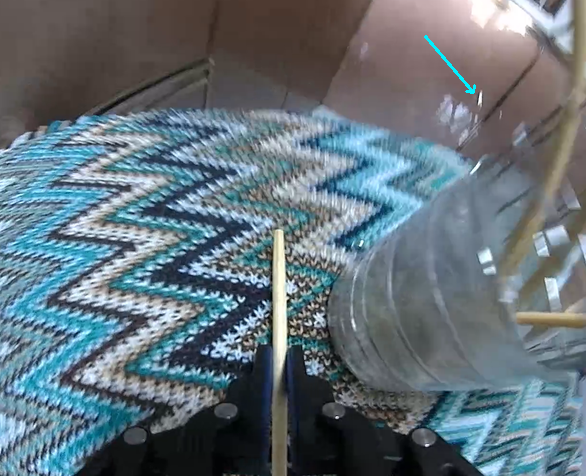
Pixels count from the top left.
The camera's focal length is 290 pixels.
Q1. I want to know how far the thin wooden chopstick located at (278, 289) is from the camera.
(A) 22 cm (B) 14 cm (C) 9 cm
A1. (B)

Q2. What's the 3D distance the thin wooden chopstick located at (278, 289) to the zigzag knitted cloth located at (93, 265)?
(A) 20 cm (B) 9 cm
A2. (B)

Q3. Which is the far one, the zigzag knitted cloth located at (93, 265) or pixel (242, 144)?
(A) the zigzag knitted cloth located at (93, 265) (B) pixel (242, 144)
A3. (B)

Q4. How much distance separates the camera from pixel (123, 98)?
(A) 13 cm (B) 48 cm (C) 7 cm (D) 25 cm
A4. (D)

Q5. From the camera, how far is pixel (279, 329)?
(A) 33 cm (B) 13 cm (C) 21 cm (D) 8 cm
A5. (B)

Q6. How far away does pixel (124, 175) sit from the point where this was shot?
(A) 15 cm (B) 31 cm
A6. (A)

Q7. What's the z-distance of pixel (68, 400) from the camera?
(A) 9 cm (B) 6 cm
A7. (A)

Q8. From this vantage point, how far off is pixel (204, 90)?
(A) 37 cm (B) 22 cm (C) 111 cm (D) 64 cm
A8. (A)

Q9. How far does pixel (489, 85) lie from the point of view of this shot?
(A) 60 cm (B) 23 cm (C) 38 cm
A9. (A)

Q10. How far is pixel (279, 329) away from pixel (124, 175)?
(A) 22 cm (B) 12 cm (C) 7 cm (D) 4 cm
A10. (B)

